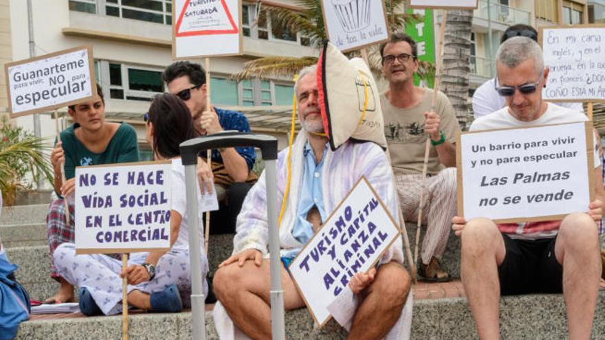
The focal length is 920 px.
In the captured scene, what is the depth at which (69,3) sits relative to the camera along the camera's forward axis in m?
22.8

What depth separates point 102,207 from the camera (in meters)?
4.03

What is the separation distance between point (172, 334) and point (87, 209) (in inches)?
26.1

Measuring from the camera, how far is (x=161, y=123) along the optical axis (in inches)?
179

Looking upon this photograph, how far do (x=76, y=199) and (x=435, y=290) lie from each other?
1.75 metres

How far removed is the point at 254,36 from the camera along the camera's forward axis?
26312 millimetres

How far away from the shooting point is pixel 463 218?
3.69m

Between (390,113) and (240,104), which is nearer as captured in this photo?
(390,113)

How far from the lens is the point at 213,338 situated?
4.03 meters

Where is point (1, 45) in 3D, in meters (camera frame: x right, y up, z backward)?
(-6.96, 2.87, -21.28)

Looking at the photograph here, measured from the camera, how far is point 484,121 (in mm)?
4082

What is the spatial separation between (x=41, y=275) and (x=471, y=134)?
304 centimetres

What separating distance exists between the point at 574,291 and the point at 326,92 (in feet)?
4.23

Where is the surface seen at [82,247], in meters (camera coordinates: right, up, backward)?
(-0.96, -0.34, -4.05)

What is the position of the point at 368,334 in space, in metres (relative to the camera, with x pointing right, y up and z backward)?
(0.26, -0.64, -3.56)

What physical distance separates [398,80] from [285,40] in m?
22.2

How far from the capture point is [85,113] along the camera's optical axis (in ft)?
17.7

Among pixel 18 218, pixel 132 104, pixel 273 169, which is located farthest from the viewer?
pixel 132 104

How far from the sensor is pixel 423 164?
5.35 m

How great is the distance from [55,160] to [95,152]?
0.32m

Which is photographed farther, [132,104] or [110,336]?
[132,104]

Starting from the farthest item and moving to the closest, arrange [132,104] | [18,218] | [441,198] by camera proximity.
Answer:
[132,104] → [18,218] → [441,198]

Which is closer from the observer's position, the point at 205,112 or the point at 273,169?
the point at 273,169
